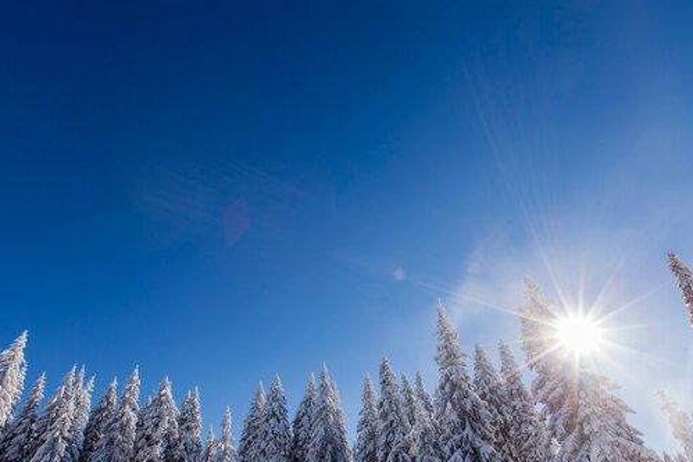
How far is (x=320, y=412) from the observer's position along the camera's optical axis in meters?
38.4

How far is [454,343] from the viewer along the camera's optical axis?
93.6ft

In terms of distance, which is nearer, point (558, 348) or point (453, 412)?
point (558, 348)

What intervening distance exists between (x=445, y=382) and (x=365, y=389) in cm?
1258

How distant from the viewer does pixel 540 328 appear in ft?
64.7

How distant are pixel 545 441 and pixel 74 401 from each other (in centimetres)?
3389

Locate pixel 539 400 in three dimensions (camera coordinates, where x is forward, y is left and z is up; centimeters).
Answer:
(1782, -764, -678)

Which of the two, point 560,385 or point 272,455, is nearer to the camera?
point 560,385

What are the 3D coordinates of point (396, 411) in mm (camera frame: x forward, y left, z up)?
(32797, -3664, -13483)

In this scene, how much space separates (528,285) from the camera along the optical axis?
20.9 metres

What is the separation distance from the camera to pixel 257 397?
46.0 metres

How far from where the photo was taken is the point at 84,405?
37.1 meters

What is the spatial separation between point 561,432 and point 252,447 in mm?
31196

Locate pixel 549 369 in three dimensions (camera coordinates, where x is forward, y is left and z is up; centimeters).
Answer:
(1821, -817, -567)

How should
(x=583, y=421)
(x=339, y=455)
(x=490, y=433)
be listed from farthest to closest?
(x=339, y=455) → (x=490, y=433) → (x=583, y=421)

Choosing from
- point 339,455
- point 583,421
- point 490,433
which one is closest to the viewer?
point 583,421

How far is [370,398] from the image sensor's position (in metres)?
37.3

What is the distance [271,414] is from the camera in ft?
131

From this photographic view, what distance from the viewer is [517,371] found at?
32.0 metres

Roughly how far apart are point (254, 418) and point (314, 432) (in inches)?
391

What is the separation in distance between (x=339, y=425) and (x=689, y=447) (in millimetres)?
29425

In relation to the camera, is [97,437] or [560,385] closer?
[560,385]

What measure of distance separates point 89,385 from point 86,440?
4733 millimetres
